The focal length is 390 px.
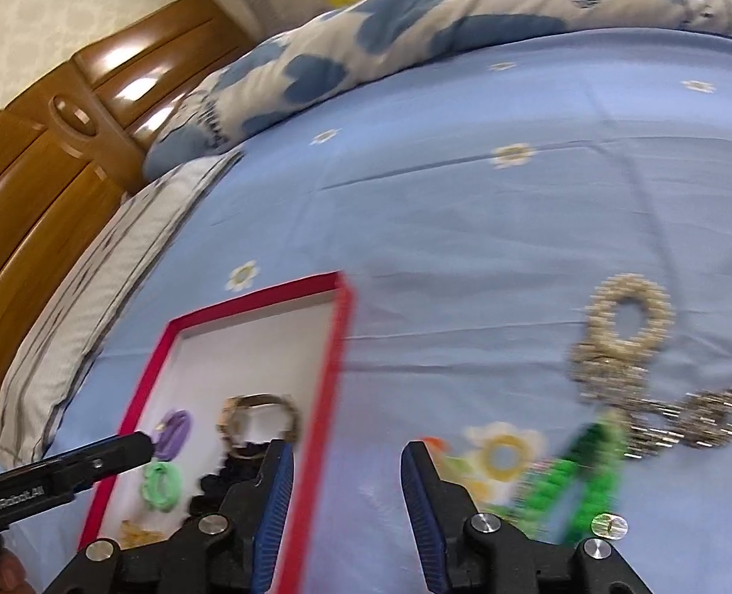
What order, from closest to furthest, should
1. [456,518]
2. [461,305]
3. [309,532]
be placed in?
[456,518], [309,532], [461,305]

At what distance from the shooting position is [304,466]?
196 mm

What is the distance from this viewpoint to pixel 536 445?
0.177m

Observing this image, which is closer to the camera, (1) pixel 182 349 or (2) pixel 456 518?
(2) pixel 456 518

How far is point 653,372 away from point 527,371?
0.078 meters

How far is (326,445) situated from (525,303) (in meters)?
0.157

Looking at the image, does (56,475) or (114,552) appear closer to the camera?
(114,552)

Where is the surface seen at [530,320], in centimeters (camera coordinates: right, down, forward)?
(10.4, 1.2, 23.0)

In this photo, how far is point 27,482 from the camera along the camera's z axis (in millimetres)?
93

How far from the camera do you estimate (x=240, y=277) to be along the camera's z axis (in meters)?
0.422

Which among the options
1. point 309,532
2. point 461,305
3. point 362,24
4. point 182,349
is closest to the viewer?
point 309,532

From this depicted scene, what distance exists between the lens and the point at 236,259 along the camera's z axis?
1.497 feet

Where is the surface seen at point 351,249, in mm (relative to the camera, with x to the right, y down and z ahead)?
(-13, -45, 362)

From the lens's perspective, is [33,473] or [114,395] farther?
[114,395]

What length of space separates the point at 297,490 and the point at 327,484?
0.088 ft

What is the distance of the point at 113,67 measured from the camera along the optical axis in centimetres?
88.5

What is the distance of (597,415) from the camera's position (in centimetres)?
17.2

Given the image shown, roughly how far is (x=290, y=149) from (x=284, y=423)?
1.732 feet

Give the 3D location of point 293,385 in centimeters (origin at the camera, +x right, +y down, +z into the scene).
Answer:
(-5.3, 6.4, 27.6)

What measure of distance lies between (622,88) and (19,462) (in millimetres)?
996

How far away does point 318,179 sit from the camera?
50.0 cm

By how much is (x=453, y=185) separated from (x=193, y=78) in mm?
1244

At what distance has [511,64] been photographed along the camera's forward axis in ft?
1.745
